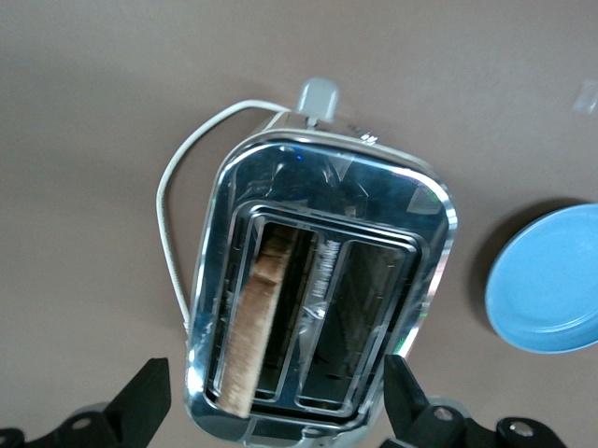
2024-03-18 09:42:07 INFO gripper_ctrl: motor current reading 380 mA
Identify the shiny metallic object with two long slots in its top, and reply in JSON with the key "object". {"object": "toaster"}
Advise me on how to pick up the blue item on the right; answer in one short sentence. Grip it by its rim and keep it level as you lift.
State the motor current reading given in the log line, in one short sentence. The motor current reading is 380 mA.
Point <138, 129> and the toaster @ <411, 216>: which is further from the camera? point <138, 129>
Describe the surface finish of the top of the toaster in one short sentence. It has a shiny, mirror-like finish that shows reflections.
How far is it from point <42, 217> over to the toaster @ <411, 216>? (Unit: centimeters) about 39.8cm
